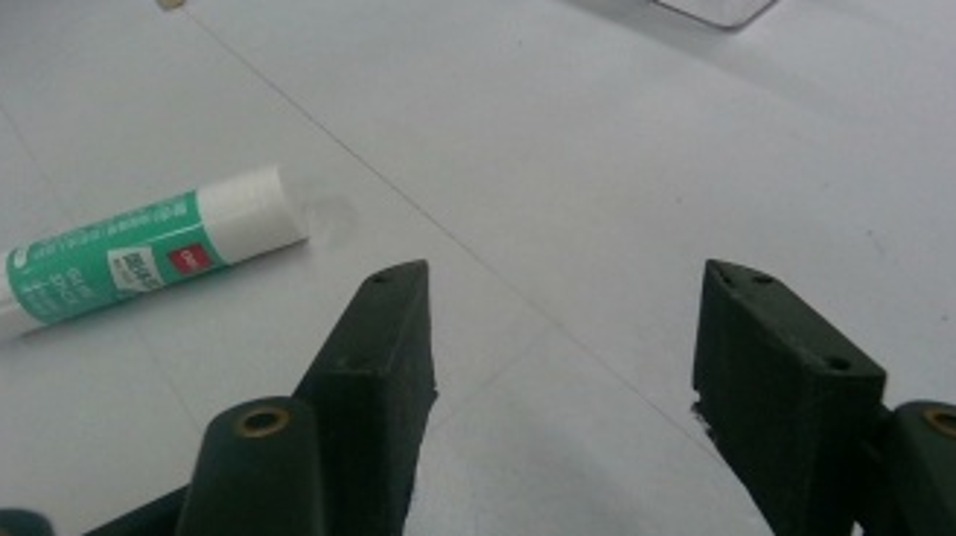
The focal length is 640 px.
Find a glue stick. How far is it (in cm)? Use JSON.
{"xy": [199, 231], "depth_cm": 18.7}
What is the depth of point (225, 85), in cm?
27.0
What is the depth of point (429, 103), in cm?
24.6
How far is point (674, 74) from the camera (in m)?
0.240
